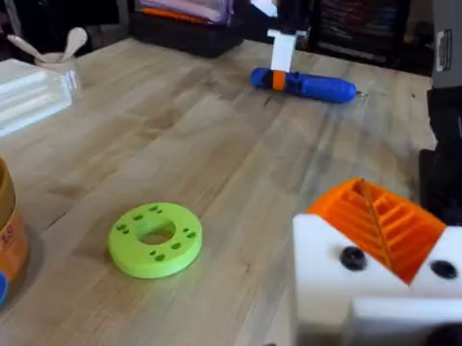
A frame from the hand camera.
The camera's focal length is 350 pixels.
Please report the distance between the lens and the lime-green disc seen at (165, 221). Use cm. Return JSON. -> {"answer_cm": 36.3}
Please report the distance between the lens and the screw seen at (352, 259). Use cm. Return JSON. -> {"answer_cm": 11.0}
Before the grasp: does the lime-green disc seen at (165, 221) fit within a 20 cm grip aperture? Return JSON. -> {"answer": true}
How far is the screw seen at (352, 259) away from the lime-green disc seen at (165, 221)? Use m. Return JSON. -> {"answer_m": 0.289}
